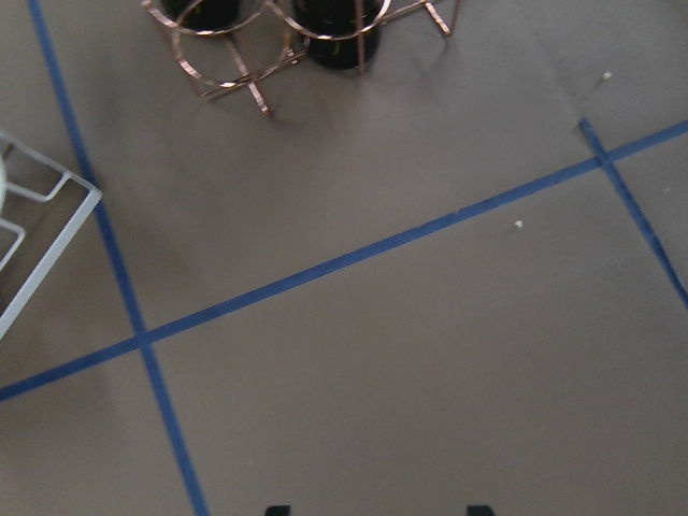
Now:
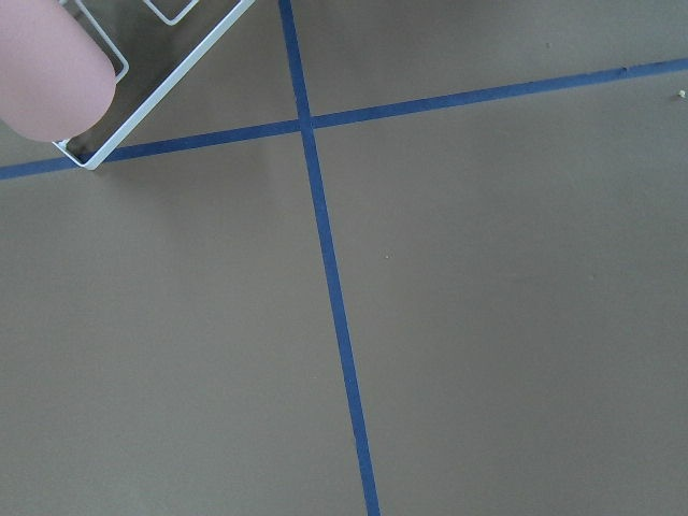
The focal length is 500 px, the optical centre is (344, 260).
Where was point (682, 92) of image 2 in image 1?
[518, 223]
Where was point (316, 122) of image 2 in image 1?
[154, 335]
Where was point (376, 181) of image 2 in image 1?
[224, 383]
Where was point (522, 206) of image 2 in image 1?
[382, 376]
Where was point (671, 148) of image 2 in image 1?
[522, 281]
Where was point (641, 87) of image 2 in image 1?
[475, 227]
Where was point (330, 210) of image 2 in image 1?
[180, 425]
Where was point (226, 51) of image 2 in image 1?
[56, 284]
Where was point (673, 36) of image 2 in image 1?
[495, 170]
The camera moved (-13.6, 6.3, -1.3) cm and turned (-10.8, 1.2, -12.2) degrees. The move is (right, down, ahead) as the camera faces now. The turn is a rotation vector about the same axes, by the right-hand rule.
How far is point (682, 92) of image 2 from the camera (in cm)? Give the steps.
In image 1: (518, 223)
Lens distortion: small
With the camera's turn undone = (518, 223) rotated by (10.8, -1.2, 12.2) degrees = (525, 165)
Parallax in x = 525 - 682 = -157 px
Pixels from centre = 525 - 344 = 181 px
Depth = (focal length * move right - pixels from centre * move ahead) / parallax = (500 * (-13.6) - 181 * (-1.3)) / (-157) = (-6800 - (-235.3)) / (-157) = -6564.7 / (-157) = 41.8 cm
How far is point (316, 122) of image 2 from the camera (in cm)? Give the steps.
In image 1: (154, 335)
Lens distortion: small
With the camera's turn undone = (154, 335) rotated by (10.8, -1.2, 12.2) degrees = (141, 198)
Parallax in x = 141 - 316 = -175 px
Pixels from centre = 141 - 344 = -203 px
Depth = (focal length * move right - pixels from centre * move ahead) / parallax = (500 * (-13.6) - (-203) * (-1.3)) / (-175) = (-6800 - 263.9) / (-175) = -7063.9 / (-175) = 40.4 cm
